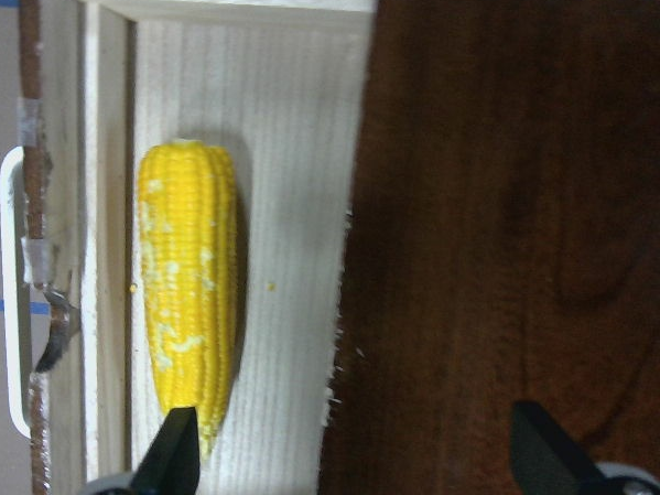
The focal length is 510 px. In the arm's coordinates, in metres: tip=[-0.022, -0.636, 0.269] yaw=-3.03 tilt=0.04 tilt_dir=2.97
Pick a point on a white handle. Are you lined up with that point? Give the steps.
White handle: at (10, 296)
Spot straight below the gripper: (335, 350)
Error right in the picture ≈ -0.171 m
Error up in the picture ≈ 0.012 m
Picture right, in the arm's axes = (cos(yaw), sin(yaw)) = (cos(-3.03), sin(-3.03)) = (-0.994, -0.111)
Picture up, in the arm's axes = (-sin(yaw), cos(yaw)) = (0.111, -0.994)
Move = error right × picture right + error up × picture up = -0.171 × (-0.994, -0.111) + 0.012 × (0.111, -0.994) = (0.171, 0.007) m
Goal = tip + move = (-0.022, -0.636) + (0.171, 0.007) = (0.149, -0.629) m
Distance to move = √(0.171² + 0.007²) = 0.171 m
Lined up (within 0.02 m)? 0.171 ≥ 0.02, so no
